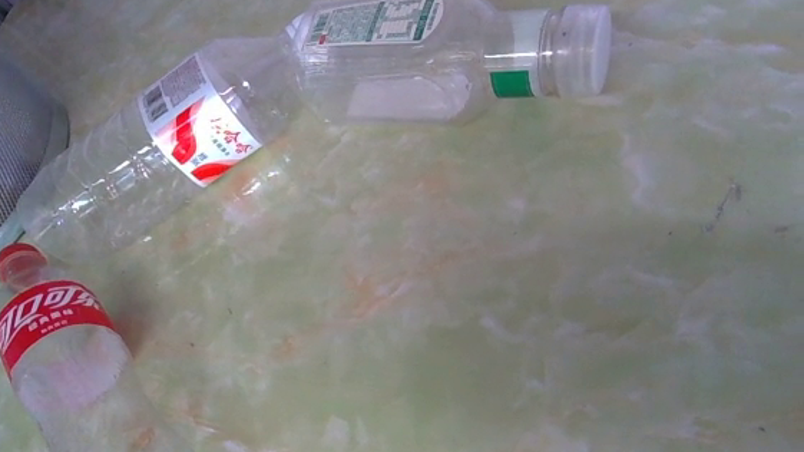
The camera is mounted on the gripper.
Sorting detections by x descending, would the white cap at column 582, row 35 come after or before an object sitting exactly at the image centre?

before

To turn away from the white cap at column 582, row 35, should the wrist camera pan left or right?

left

